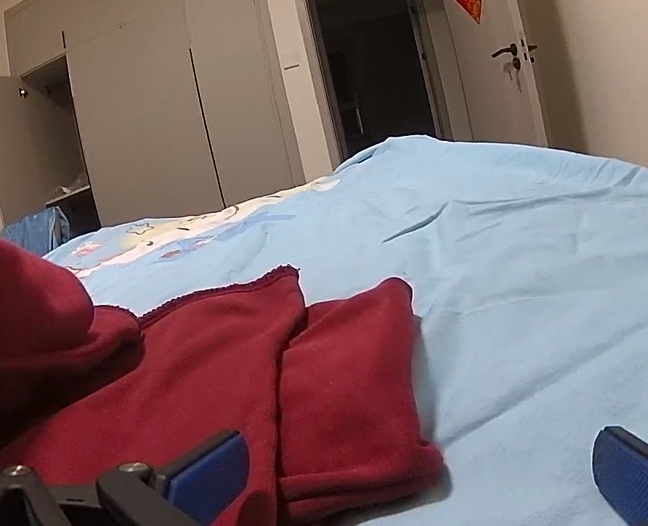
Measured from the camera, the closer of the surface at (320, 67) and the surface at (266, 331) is the surface at (266, 331).
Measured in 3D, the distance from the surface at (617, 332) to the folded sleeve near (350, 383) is 11 cm.
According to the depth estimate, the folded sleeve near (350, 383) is 21 cm from the camera.
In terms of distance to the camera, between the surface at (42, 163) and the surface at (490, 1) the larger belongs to the surface at (42, 163).
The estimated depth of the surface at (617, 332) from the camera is 19 cm.
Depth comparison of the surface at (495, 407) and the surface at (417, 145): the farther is the surface at (417, 145).
